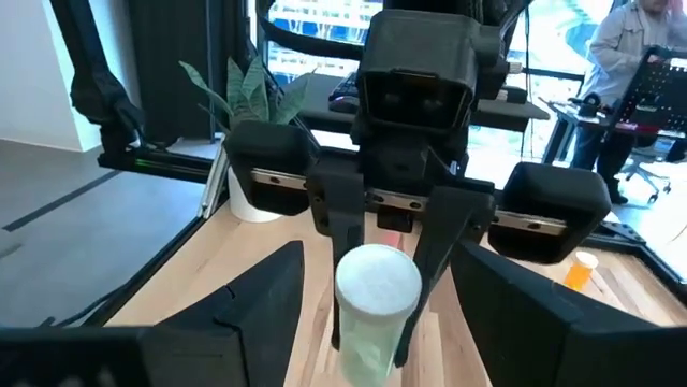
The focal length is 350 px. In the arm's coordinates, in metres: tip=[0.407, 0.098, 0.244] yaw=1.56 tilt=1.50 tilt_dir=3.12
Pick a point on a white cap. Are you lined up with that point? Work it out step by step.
White cap: at (378, 273)
Spot straight below the gripper: (383, 259)
Gap right in the image ≈ -0.002 m
Gap up in the image ≈ -0.005 m
Image right, in the arm's axes = (cos(yaw), sin(yaw)) = (cos(1.56), sin(1.56)) = (0.011, 1.000)
Image up, in the arm's axes = (-sin(yaw), cos(yaw)) = (-1.000, 0.011)
Move = gap right * image right + gap up * image up = -0.002 * (0.011, 1.000) + (-0.005) * (-1.000, 0.011) = (0.005, -0.002) m
New position = tip + move = (0.407, 0.098) + (0.005, -0.002) = (0.412, 0.096) m
Distance to move = sqrt(0.005^2 + (-0.002)^2) = 0.005 m
Lined up (within 0.02 m)? 0.005 < 0.02, so yes
